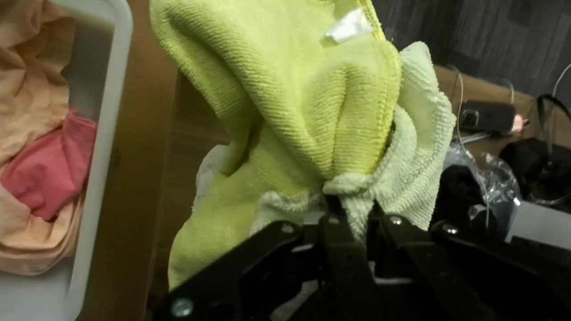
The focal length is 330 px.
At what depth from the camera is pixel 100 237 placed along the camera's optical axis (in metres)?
0.430

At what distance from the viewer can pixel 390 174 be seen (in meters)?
0.138

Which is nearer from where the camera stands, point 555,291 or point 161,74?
point 555,291

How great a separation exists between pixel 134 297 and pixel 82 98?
0.277 metres

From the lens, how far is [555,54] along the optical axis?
176.9 centimetres

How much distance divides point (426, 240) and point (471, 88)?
2.864 ft

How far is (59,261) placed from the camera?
0.375 meters

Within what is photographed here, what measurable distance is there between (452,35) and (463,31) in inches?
2.63

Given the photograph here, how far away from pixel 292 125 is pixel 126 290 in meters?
0.434

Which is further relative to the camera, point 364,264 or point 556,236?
point 556,236

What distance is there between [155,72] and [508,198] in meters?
0.896

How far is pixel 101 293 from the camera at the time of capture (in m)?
0.446

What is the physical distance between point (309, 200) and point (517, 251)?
0.255 ft

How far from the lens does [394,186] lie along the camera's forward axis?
0.453 feet

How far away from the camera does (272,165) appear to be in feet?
0.511

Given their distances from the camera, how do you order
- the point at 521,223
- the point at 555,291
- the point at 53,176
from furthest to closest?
the point at 521,223 > the point at 53,176 > the point at 555,291

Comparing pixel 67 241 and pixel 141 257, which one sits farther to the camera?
pixel 141 257

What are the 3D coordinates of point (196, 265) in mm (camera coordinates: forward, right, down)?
(166, -45, 52)

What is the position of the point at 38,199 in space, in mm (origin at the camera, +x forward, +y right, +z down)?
(351, -266, 40)

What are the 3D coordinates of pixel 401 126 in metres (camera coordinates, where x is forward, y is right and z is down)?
(0.141, 0.050, -0.015)

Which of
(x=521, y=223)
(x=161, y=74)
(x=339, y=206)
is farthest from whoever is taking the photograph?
(x=521, y=223)

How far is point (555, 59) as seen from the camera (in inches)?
70.03

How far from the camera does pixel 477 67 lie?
167.4cm
